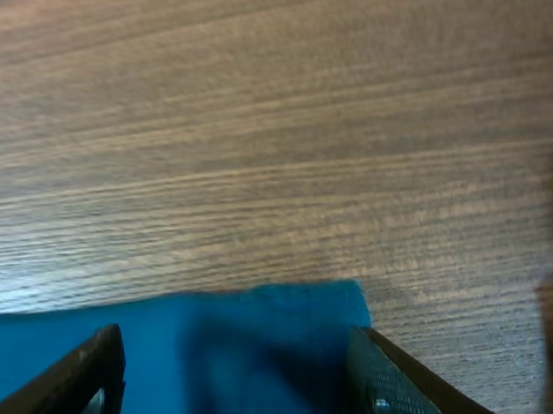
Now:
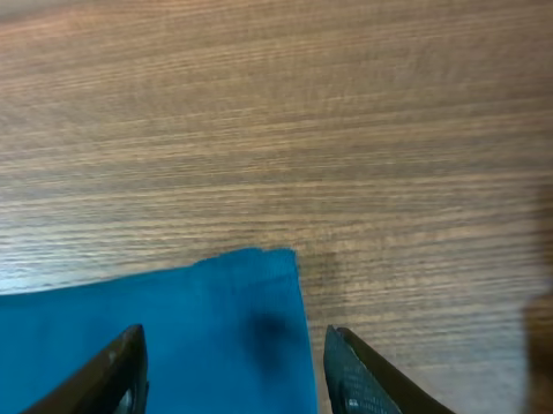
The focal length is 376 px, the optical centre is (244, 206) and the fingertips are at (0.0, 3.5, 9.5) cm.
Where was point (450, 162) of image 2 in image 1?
[451, 133]
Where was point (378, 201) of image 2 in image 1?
[373, 179]
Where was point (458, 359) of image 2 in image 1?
[470, 346]
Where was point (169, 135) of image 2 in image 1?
[146, 122]
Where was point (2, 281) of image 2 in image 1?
out of view
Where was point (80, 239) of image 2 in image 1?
[57, 237]
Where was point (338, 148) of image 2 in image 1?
[329, 125]
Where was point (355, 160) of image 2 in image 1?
[347, 137]
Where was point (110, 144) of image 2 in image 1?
[84, 135]
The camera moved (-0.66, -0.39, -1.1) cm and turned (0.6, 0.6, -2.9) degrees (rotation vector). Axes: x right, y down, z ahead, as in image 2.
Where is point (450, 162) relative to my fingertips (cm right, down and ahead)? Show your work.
In image 1: (451, 133)
Lens distortion: small
Without the rotation = (451, 133) rotated by (-0.6, -0.6, 2.9) degrees = (449, 148)
Disparity in y = 148 - 162 = -14 px
Pixels from centre = 148 - 206 = -58 px
Depth = (focal length × move down - pixels from centre × move ahead) / disparity = (376 × (-0.39) - (-58) × (-1.1)) / (-14) = (-146.64 - 63.8) / (-14) = -210.44 / (-14) = 15.0 cm
Right of the camera = (x - centre x) × depth / focal length = (450 - 244) × 15.0 / 376 = 8.2 cm
Down from the camera = (y - centre y) × depth / focal length = (162 - 206) × 15.0 / 376 = -1.8 cm
Offset = (right, down, depth) - fingertips = (8.2, -1.8, 15.0) - (0.0, 3.5, 9.5) = (8.2, -5.3, 5.5) cm
Between the fingers? no
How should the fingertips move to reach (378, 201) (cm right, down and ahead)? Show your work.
In image 1: (373, 179)
Lens distortion: small
Without the rotation = (373, 179) rotated by (-0.6, -0.6, 2.9) degrees = (370, 189)
Disparity in y = 189 - 201 = -12 px
Pixels from centre = 189 - 206 = -17 px
Depth = (focal length × move down - pixels from centre × move ahead) / disparity = (376 × (-0.39) - (-17) × (-1.1)) / (-12) = (-146.64 - 18.7) / (-12) = -165.34 / (-12) = 13.8 cm
Right of the camera = (x - centre x) × depth / focal length = (378 - 244) × 13.8 / 376 = 4.9 cm
Down from the camera = (y - centre y) × depth / focal length = (201 - 206) × 13.8 / 376 = -0.2 cm
Offset = (right, down, depth) - fingertips = (4.9, -0.2, 13.8) - (0.0, 3.5, 9.5) = (4.9, -3.7, 4.3) cm
Between the fingers? no
